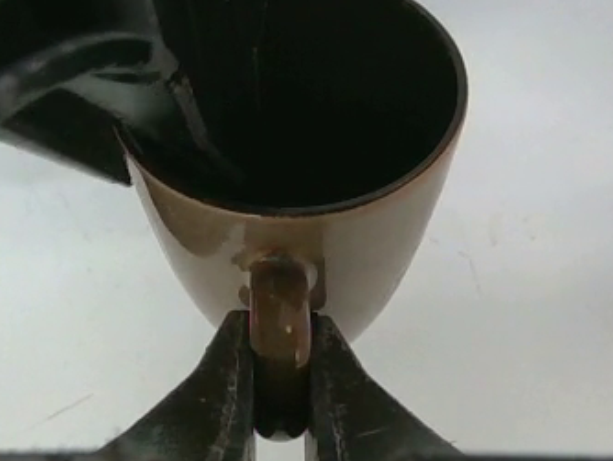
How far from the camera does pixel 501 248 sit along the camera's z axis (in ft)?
1.496

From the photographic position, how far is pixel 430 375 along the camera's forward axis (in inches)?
16.40

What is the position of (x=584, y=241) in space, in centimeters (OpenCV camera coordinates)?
(18.0, 0.7, 46.8)

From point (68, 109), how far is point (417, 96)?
0.237 ft

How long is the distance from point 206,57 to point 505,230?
365mm

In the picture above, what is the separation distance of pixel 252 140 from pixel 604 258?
1.228ft

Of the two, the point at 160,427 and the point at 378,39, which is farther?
the point at 378,39

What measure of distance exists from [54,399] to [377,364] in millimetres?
179

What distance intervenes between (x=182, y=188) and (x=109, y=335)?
291mm

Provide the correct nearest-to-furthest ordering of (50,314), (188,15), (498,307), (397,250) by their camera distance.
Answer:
1. (188,15)
2. (397,250)
3. (50,314)
4. (498,307)

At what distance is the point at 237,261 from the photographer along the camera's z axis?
13.4 centimetres

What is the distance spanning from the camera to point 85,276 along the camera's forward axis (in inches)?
15.95

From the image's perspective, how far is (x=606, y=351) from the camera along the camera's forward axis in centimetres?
44.1

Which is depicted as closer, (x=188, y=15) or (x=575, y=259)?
(x=188, y=15)

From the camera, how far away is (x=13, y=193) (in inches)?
16.41

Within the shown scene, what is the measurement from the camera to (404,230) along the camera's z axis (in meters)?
0.140

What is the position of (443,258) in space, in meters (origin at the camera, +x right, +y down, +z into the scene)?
(0.084, 0.017, 0.447)

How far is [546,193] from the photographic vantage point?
477 mm

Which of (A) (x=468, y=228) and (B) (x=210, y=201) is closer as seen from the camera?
(B) (x=210, y=201)

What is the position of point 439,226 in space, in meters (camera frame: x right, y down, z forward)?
(0.083, -0.002, 0.454)

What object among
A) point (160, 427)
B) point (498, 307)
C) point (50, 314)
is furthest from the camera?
point (498, 307)

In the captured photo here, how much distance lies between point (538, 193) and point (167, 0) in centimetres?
40.4

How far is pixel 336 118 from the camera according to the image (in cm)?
17.7
